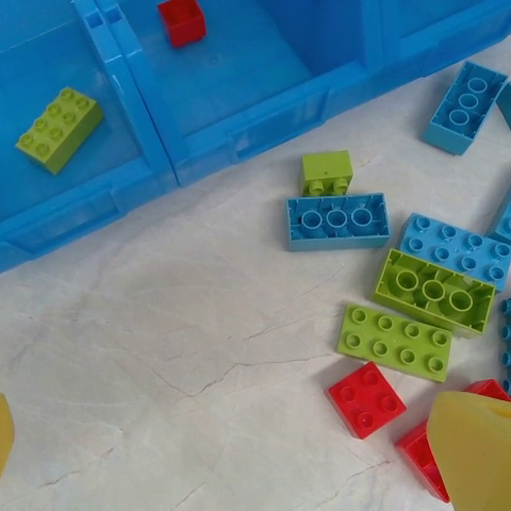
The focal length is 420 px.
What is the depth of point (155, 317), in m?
0.282
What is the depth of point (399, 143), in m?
0.311
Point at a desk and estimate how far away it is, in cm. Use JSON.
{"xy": [148, 351], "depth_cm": 27.5}
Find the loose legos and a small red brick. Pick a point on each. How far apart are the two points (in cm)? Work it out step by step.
Loose legos: at (425, 287), depth ~ 25.6 cm
Small red brick: at (366, 399), depth ~ 23.4 cm
Gap across the image ~ 7.6 cm
Depth gap = 25.6 - 23.4 = 2.2 cm
Distance = sqrt(gap across the image**2 + depth gap**2) = sqrt(7.6**2 + 2.2**2) = 7.9 cm
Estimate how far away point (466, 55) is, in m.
0.306
